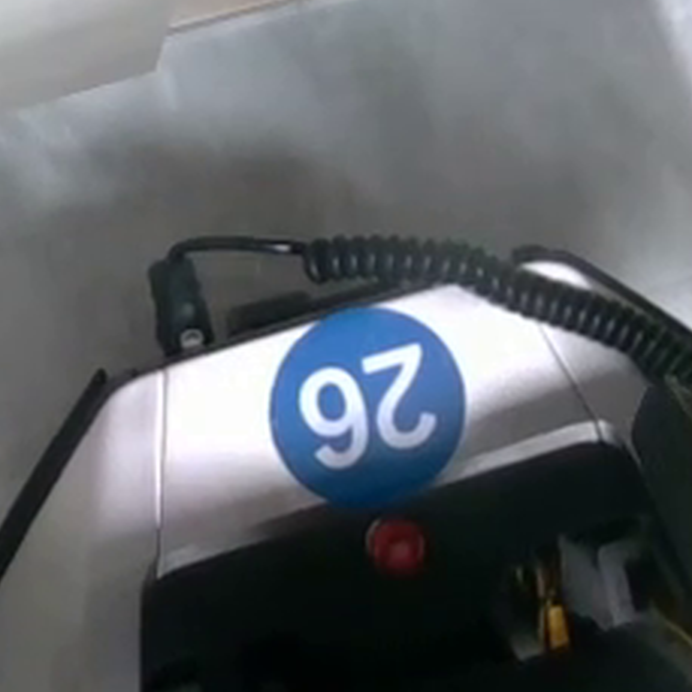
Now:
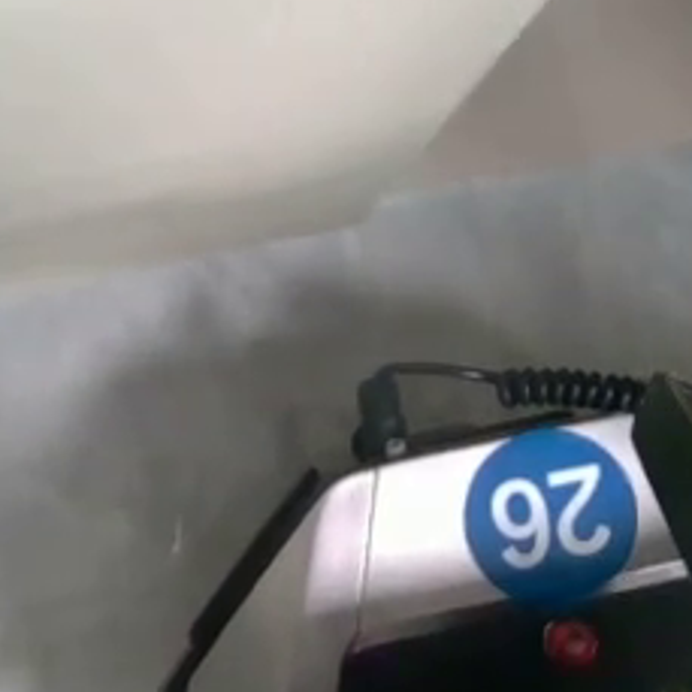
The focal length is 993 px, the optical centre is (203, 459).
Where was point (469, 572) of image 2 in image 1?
[280, 478]
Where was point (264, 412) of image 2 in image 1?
[83, 292]
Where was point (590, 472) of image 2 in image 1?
[411, 354]
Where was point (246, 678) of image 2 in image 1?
[43, 617]
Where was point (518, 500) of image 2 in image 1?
[330, 392]
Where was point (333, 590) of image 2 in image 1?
[127, 511]
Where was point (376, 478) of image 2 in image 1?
[165, 380]
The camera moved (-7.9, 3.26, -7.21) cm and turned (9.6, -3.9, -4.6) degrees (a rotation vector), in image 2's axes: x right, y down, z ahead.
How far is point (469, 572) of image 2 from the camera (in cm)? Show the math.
Match in image 1: (280, 478)
Lens distortion: small
Corrected for the turn = (280, 478) rotated by (-9.6, 3.9, 4.6) degrees = (342, 656)
Shift in x = 342 - 469 = -127 px
Pixels from centre = 342 - 203 = 139 px
Depth = (focal length * move right - pixels from centre * move ahead) / shift = (993 * (-7.9) - 139 * (-7.21)) / (-127) = (-7844.7 - (-1002.19)) / (-127) = -6842.51 / (-127) = 53.9 cm
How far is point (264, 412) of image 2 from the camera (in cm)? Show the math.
Match in image 1: (83, 292)
Lens distortion: small
Corrected for the turn = (83, 292) rotated by (-9.6, 3.9, 4.6) degrees = (159, 454)
Shift in x = 159 - 264 = -105 px
Pixels from centre = 159 - 203 = -44 px
Depth = (focal length * move right - pixels from centre * move ahead) / shift = (993 * (-7.9) - (-44) * (-7.21)) / (-105) = (-7844.7 - 317.24) / (-105) = -8161.94 / (-105) = 77.7 cm
